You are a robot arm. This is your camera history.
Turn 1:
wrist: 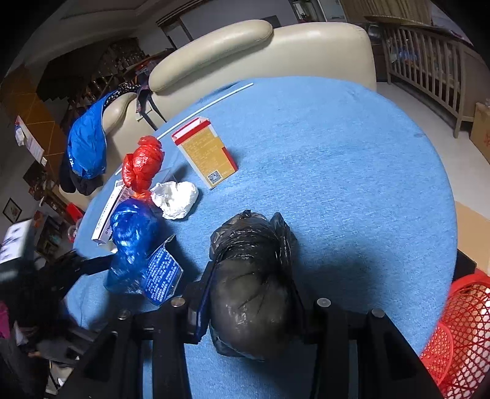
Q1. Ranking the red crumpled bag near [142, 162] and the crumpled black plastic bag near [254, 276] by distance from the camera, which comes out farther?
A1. The red crumpled bag.

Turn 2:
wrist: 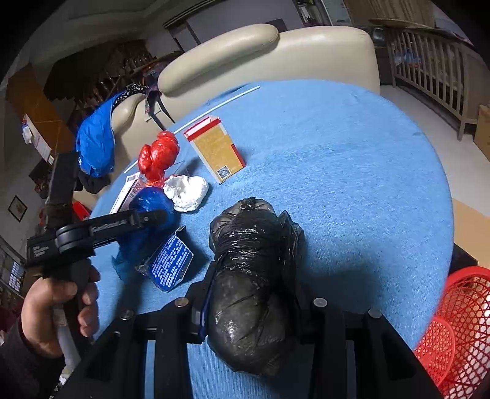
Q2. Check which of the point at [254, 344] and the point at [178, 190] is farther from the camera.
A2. The point at [178, 190].

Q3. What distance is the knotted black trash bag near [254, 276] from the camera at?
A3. 0.089 m.

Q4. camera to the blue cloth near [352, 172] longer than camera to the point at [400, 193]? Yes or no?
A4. Yes.

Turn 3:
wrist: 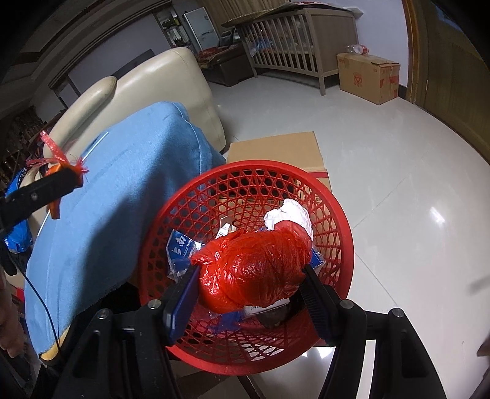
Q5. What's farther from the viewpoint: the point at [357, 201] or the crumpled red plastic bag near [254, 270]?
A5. The point at [357, 201].

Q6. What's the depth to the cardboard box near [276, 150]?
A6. 0.425 m.

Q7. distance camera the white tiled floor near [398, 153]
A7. 0.814 m.

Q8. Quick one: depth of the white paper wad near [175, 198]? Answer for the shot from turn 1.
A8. 0.222 m.

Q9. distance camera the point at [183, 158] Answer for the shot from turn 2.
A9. 0.381 m.

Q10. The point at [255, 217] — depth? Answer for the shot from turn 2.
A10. 0.125 m.

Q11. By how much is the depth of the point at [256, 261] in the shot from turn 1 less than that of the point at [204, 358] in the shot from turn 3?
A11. 0.023 m.

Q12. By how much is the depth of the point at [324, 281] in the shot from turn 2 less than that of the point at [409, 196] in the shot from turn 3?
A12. 0.540 m.

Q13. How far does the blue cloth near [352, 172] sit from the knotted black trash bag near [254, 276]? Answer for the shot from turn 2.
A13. 0.166 m.

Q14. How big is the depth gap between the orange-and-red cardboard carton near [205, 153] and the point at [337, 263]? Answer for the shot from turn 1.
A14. 0.079 m.

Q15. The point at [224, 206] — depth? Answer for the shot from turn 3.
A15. 0.293 m.

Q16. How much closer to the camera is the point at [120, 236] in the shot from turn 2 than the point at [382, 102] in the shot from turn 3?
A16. 0.922 m.

